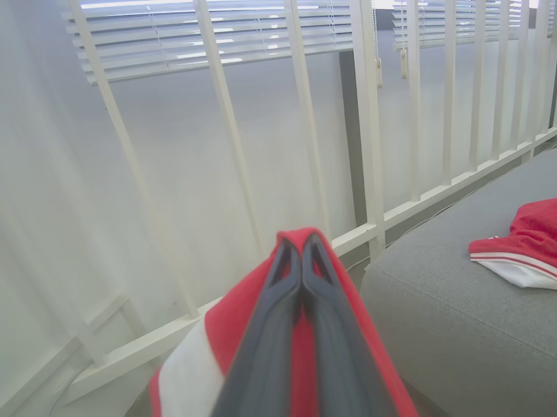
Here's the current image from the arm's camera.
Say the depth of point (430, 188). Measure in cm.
107.3 cm

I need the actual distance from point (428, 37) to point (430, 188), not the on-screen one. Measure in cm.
52.9 cm

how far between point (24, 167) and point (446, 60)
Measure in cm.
115.3 cm

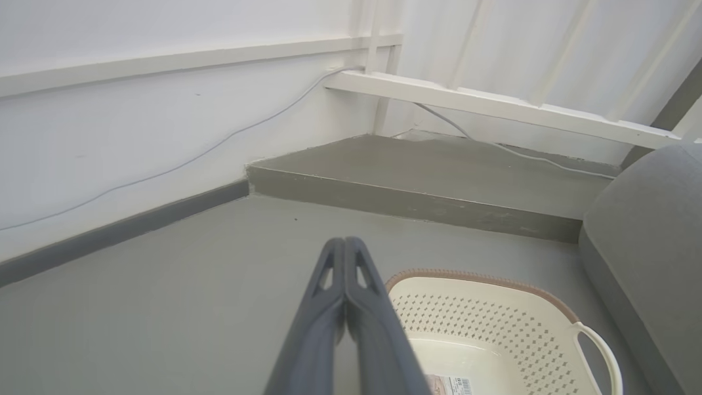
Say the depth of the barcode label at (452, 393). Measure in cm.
47.7 cm

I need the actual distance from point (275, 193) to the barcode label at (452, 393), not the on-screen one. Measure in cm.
56.6 cm

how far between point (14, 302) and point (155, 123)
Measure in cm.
38.8 cm

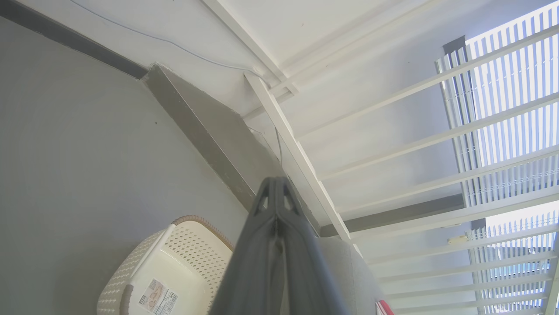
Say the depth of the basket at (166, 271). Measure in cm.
49.3 cm

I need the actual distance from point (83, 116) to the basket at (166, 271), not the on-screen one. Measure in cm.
40.2 cm

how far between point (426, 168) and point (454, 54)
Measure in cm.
53.5 cm

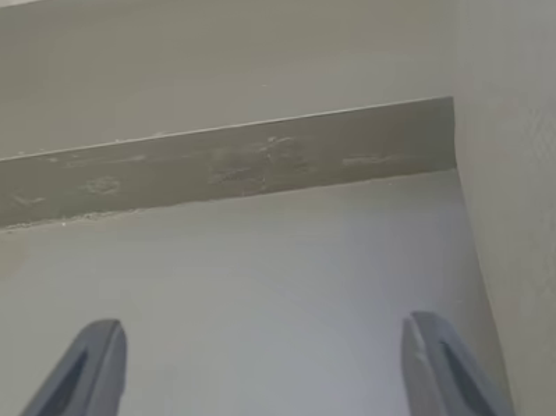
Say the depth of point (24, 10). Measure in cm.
78.1 cm

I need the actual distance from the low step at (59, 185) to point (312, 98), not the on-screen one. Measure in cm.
23.7 cm

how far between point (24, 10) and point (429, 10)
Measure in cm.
44.6 cm

